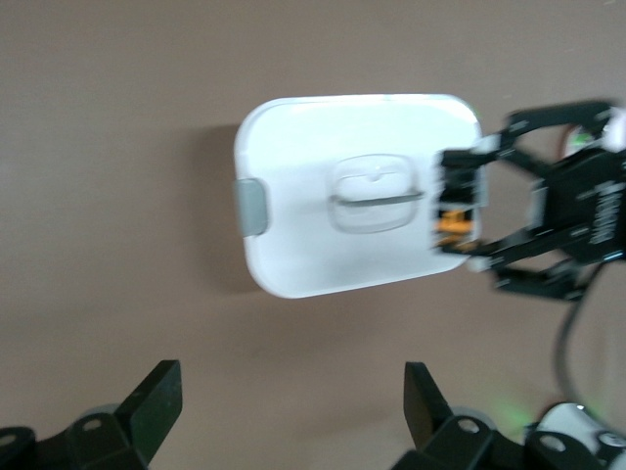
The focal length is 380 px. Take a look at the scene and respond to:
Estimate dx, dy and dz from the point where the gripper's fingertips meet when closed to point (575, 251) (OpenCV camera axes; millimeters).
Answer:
(200, -53, 111)

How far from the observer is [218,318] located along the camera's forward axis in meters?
0.60

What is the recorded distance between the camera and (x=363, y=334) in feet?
2.22

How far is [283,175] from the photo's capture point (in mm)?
438

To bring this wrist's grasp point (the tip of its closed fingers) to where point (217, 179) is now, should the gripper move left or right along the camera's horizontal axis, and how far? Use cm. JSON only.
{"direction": "left", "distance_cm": 13.6}

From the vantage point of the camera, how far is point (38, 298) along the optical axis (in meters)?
0.52

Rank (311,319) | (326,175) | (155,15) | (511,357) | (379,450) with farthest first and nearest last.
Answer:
(511,357), (379,450), (311,319), (155,15), (326,175)

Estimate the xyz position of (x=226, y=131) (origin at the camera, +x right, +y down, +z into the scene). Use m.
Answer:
(-0.132, -0.158, 0.556)

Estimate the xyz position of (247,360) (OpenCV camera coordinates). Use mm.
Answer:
(-112, 199, 620)

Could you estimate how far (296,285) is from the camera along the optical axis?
0.46 m

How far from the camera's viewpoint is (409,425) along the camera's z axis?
138mm

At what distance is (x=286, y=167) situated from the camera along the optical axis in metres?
0.44

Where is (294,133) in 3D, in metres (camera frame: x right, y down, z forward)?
(-0.024, -0.120, 0.433)

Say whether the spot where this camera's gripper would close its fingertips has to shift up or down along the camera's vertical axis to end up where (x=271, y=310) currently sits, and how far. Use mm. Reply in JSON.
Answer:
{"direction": "down", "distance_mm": 55}

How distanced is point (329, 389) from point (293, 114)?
47.8 cm

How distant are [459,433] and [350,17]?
623 millimetres

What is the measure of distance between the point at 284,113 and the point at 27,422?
562mm

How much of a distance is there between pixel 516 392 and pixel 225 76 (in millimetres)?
840

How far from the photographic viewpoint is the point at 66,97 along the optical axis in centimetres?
49.2

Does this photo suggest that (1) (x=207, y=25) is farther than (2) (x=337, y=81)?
No

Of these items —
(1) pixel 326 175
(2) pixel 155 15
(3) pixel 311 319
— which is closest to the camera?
(1) pixel 326 175

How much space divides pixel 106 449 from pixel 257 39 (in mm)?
572

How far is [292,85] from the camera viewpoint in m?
0.57

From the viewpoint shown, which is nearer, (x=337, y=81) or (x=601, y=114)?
(x=601, y=114)

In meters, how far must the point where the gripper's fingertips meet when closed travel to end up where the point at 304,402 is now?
0.55

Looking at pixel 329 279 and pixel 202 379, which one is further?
pixel 202 379

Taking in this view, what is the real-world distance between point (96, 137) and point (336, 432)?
0.62m
